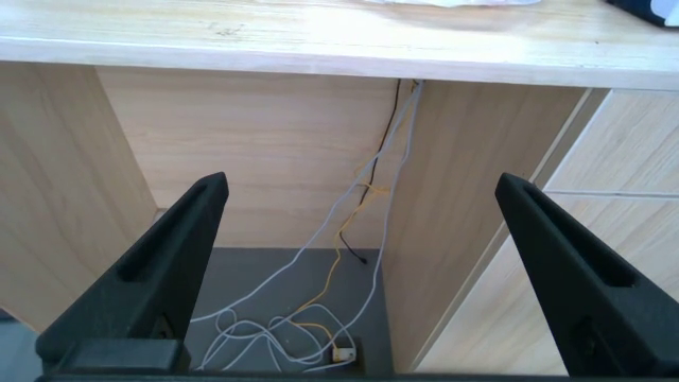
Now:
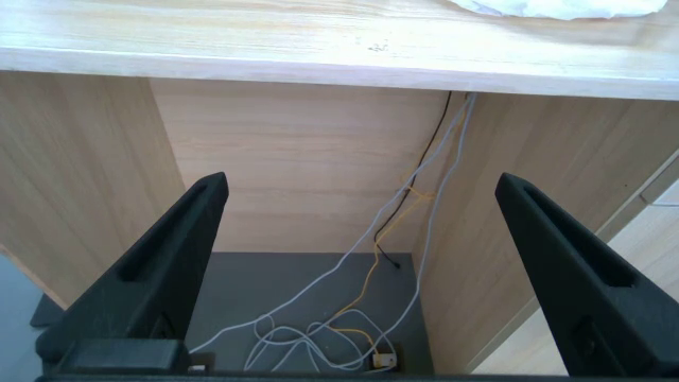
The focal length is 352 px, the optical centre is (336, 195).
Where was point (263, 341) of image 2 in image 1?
[224, 334]
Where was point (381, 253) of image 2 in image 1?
[346, 248]
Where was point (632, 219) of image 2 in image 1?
hidden
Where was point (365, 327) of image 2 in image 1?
[326, 321]
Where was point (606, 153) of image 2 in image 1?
[511, 141]
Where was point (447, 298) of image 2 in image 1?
[402, 293]
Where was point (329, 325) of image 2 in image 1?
[291, 319]
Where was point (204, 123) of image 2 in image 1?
[156, 117]
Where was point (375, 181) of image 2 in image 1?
[333, 176]
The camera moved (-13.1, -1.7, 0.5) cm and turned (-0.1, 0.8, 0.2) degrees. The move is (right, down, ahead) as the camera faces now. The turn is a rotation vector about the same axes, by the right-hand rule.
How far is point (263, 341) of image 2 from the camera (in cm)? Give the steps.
In image 1: (224, 334)
Lens distortion: small
Without the rotation = (224, 334) rotated by (0.1, -0.8, -0.2) degrees = (219, 334)
Disparity in x = 219 - 263 = -44 px
Pixels from centre = 219 - 336 = -117 px
Depth = (focal length × move right - pixels from centre × move ahead) / disparity = (352 × (-13.1) - (-117) × 0.5) / (-44) = (-4611.2 - (-58.5)) / (-44) = -4552.7 / (-44) = 103.5 cm
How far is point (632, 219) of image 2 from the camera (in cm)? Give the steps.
In image 1: hidden, so can't triangulate
Depth by eye ≈ 42.6 cm
